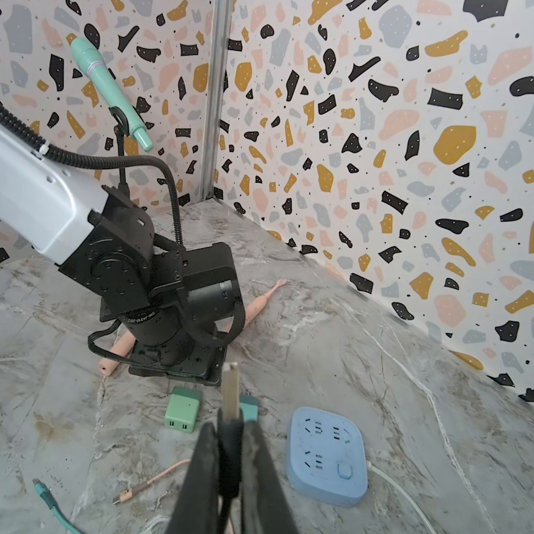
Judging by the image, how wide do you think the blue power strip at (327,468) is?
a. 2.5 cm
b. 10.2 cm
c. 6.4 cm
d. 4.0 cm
b

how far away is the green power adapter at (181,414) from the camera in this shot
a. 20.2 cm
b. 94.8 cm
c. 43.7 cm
c

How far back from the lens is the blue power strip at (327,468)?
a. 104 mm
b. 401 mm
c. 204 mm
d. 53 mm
b

